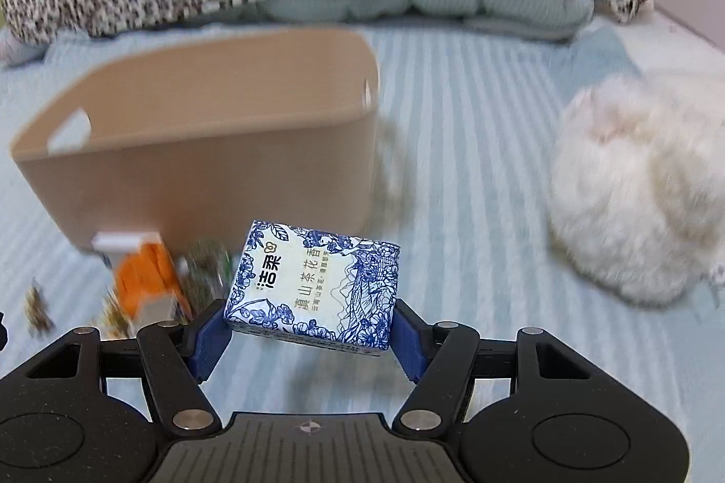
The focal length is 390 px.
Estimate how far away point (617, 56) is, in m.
0.453
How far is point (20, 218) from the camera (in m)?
0.347
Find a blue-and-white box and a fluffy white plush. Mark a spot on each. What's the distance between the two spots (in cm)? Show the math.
Blue-and-white box: at (304, 285), depth ≈ 12.8 cm
Fluffy white plush: at (637, 188), depth ≈ 19.9 cm
Gap in the image plane ≈ 23.7 cm
Depth gap = 19.9 - 12.8 = 7.1 cm
Total distance = √(gap in the image plane² + depth gap²) = √(23.7² + 7.1²) = 24.7 cm
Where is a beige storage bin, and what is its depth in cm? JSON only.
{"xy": [206, 139], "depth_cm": 21.1}
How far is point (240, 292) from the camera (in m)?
0.126
